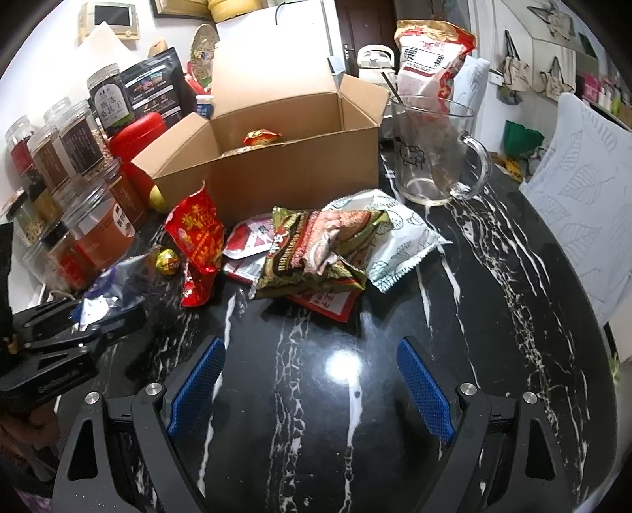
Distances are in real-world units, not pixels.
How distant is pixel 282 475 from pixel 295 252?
0.143 meters

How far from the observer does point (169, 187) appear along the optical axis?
8.34 inches

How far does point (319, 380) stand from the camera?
0.146 meters

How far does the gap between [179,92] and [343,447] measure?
552 millimetres

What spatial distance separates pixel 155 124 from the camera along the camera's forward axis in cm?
26.4

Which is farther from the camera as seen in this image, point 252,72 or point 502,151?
point 502,151

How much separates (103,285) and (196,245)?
0.087m

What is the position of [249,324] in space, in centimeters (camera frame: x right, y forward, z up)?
(-4.8, 18.1, -4.2)

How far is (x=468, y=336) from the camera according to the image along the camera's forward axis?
144 mm

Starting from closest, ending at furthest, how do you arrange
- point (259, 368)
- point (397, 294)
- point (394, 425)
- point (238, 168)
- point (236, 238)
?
1. point (394, 425)
2. point (259, 368)
3. point (397, 294)
4. point (238, 168)
5. point (236, 238)

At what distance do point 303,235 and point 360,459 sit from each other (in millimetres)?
147

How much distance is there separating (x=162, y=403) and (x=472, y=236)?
10.46 inches

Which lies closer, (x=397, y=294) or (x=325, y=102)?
(x=397, y=294)

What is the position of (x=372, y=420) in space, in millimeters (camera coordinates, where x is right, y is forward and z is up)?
(37, 123, -91)

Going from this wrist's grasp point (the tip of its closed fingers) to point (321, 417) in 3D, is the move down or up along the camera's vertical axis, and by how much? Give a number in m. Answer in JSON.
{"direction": "down", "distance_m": 0.054}

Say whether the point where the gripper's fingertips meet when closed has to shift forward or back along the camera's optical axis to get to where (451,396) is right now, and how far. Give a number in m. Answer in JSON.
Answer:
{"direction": "back", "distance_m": 0.064}

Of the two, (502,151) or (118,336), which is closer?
(118,336)

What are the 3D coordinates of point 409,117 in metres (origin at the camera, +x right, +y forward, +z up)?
(0.086, 0.171, 0.134)

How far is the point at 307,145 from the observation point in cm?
19.2

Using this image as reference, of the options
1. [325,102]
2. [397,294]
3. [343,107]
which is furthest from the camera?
[325,102]

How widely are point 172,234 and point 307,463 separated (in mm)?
182

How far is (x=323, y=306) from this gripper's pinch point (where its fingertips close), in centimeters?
4.8

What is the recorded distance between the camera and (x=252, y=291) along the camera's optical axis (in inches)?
6.89

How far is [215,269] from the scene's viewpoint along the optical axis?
0.193 meters

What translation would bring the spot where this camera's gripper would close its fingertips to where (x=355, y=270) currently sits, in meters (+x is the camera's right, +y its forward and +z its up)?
(0.024, 0.008, 0.036)

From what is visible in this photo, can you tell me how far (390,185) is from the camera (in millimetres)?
273

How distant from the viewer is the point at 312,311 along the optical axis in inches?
7.10
